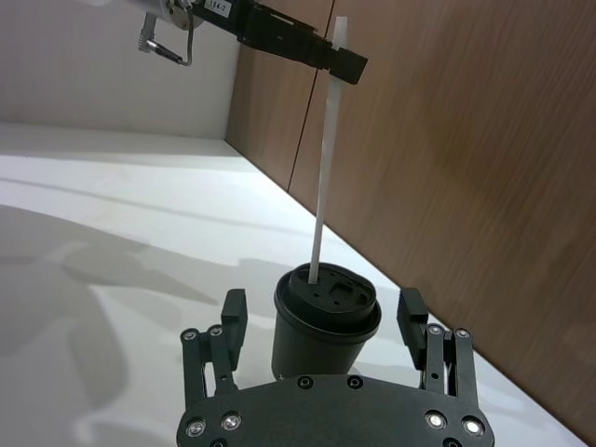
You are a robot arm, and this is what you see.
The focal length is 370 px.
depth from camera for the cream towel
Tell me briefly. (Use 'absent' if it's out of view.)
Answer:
absent
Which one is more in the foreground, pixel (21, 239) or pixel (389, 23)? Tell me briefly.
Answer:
It looks like pixel (21, 239) is nearer.
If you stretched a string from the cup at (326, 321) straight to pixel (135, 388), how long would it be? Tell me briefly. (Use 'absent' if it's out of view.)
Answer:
Roughly 168 millimetres in a straight line.
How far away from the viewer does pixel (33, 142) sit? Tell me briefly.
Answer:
It's 703 millimetres away.
